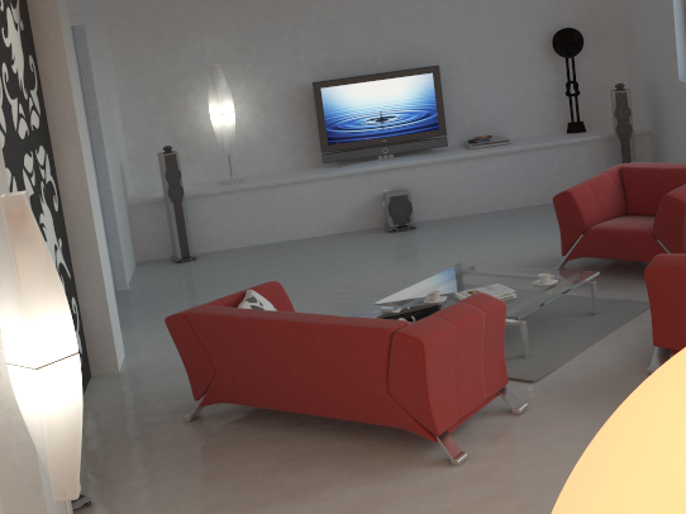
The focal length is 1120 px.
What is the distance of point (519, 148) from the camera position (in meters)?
11.7

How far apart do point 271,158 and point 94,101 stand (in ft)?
8.35

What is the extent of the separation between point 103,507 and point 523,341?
2.86 metres

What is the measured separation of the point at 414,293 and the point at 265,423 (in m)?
1.77

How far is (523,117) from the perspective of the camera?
12.3 meters

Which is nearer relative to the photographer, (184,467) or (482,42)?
(184,467)

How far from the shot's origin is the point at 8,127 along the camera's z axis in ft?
20.9

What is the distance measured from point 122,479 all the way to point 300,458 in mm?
982

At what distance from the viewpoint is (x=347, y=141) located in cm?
1191

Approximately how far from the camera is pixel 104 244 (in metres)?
8.13

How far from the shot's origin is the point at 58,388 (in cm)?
481

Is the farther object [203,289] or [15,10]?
[203,289]

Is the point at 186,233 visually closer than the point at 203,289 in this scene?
No

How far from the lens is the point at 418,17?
11934mm

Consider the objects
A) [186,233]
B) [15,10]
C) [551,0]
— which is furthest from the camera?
[551,0]

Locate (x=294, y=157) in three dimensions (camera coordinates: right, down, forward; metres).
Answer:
(-0.53, -1.08, 12.14)

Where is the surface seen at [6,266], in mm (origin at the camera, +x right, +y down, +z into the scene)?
(-1417, 40, 4705)

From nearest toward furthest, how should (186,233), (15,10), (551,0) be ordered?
(15,10), (186,233), (551,0)

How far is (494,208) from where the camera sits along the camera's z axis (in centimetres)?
1184

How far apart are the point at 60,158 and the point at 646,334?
4.11 m

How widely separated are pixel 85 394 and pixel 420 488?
2.96 metres

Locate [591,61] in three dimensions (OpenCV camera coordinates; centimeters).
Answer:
(271, -213, 1221)

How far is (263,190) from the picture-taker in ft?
38.0
